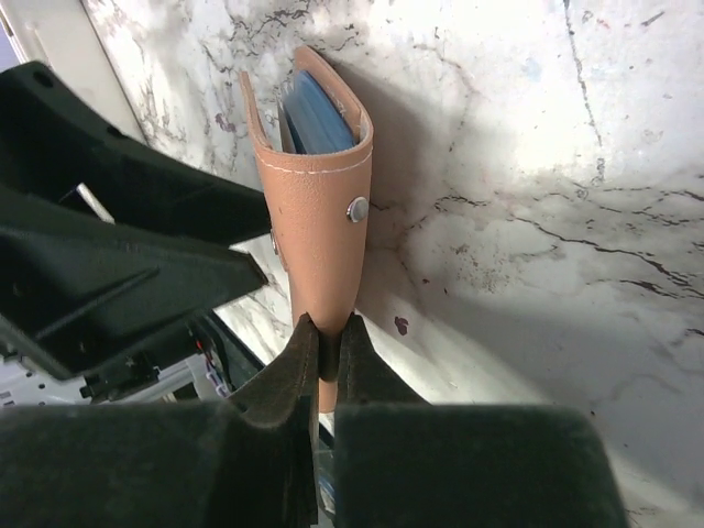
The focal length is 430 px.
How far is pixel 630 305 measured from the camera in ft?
0.302

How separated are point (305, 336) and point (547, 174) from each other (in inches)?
2.86

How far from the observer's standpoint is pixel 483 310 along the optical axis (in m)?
0.129

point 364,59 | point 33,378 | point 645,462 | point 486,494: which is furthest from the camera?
point 33,378

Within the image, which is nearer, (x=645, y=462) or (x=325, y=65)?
(x=645, y=462)

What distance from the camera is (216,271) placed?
15.2 cm

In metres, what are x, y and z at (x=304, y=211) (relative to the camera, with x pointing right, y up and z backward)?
(-0.012, 0.013, -0.104)

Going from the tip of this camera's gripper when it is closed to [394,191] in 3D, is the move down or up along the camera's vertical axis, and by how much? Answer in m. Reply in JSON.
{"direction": "up", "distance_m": 0.044}

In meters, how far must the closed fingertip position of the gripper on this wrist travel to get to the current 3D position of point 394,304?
0.028

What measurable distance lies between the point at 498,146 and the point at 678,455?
0.082 metres

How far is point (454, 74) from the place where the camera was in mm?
104

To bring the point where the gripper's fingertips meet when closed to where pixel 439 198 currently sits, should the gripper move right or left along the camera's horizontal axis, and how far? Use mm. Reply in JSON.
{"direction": "right", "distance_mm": 30}

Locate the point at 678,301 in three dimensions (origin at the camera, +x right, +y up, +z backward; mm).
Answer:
(64, -7, -84)

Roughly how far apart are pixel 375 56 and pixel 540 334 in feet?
0.296

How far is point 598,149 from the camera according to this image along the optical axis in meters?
0.084

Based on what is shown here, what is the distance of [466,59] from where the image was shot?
100mm

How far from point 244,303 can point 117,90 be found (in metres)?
0.231

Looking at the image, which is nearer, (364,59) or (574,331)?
(574,331)

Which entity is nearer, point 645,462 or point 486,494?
point 486,494

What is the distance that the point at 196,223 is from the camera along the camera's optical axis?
195 mm

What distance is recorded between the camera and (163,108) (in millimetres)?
309

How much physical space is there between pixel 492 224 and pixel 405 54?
0.167ft

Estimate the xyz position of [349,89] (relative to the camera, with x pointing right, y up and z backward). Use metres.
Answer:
(-0.002, 0.052, -0.125)

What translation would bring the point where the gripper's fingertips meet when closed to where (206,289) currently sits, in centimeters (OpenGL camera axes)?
(-4.8, 1.1, -0.6)

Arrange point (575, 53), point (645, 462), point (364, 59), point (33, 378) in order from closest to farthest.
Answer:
point (575, 53) < point (645, 462) < point (364, 59) < point (33, 378)

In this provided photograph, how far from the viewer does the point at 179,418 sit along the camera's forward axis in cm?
3.3

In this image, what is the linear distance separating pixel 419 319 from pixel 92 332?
0.404ft
